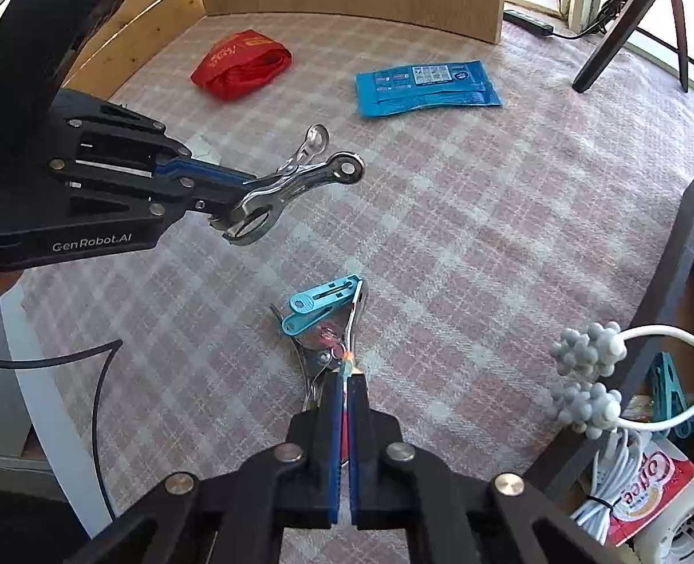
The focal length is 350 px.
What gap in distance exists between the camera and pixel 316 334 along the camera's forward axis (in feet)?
0.68

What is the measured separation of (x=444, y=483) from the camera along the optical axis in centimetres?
6.3

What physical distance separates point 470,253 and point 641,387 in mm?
143

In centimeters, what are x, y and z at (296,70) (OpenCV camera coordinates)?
(-5.5, -23.1, 33.4)

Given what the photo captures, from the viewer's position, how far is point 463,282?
0.682 feet

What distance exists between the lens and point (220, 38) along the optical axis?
1.413ft

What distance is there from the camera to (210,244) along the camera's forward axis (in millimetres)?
265

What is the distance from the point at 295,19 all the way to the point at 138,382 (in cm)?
49.0

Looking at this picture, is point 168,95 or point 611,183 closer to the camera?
point 611,183

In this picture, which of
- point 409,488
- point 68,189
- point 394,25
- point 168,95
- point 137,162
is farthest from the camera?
point 168,95

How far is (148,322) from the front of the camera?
0.25m

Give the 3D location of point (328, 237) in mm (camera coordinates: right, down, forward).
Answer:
(-13, -31, 241)

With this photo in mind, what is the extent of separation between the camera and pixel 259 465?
2.72 inches

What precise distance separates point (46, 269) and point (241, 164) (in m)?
0.31

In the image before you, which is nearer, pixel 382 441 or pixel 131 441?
pixel 382 441

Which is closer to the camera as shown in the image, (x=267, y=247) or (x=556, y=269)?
(x=556, y=269)

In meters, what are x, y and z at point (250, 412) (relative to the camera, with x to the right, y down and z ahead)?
(-0.061, 0.082, 0.207)

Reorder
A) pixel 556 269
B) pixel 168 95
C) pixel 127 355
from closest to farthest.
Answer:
pixel 556 269 → pixel 127 355 → pixel 168 95

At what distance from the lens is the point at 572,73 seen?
25.4cm

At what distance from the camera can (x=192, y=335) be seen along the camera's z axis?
23.8 centimetres

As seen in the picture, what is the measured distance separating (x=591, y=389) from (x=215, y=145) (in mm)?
354

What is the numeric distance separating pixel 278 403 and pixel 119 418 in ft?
0.49

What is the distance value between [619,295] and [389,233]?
6.41 inches
